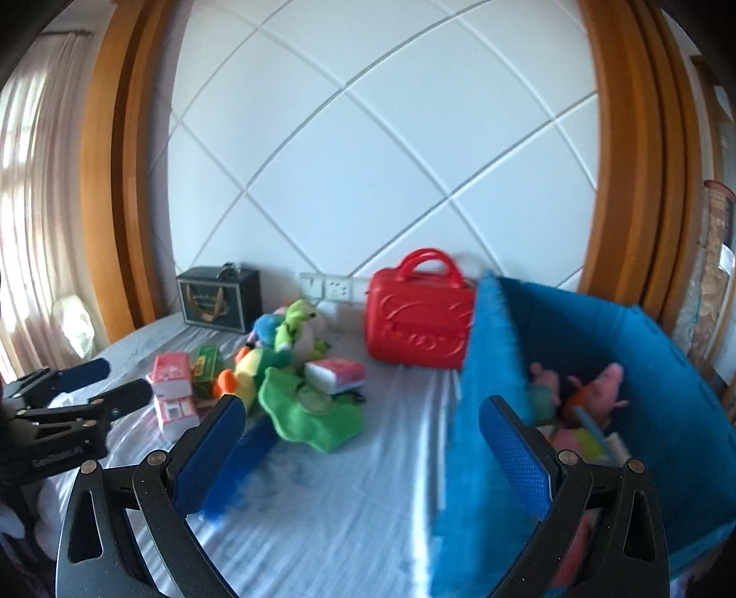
Work out how far the surface at (374, 79) is from the camera's viewpoint. Reply in plain English.
Answer: That's 22.1 inches.
Give me the range from the camera to the surface at (163, 442). Reply in plain English.
Answer: Estimated at 16.7 inches.
Which is the more distant of the surface at (198, 155) and the surface at (342, 83)? Reply in plain English.
Answer: The surface at (198, 155) is further away.
What's the z-distance of the surface at (434, 431) from the camera? Reply in plain English.
Answer: The camera is 20.4 inches from the surface at (434, 431).
I want to know how far the surface at (301, 311) is from the camera. Reply in plain English.
Answer: 27.2 inches or so.
Along the viewing direction, how far away is the surface at (151, 408)? Reply in plain English.
Answer: Estimated at 19.5 inches.
